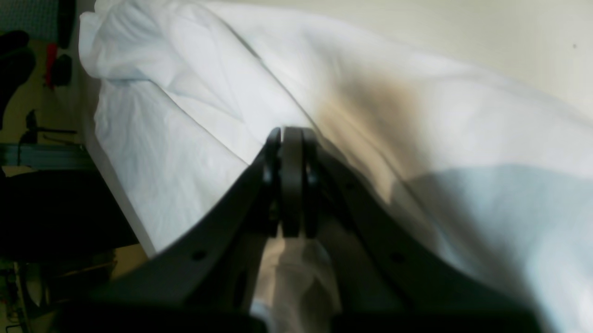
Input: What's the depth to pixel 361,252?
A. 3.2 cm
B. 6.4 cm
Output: B
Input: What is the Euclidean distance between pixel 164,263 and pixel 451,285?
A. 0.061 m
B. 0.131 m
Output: A
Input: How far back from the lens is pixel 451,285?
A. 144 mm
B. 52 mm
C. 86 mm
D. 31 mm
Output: B
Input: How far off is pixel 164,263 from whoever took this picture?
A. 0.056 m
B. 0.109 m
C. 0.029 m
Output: A
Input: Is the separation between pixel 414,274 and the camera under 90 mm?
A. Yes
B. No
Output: A
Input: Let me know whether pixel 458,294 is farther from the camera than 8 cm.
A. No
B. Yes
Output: A
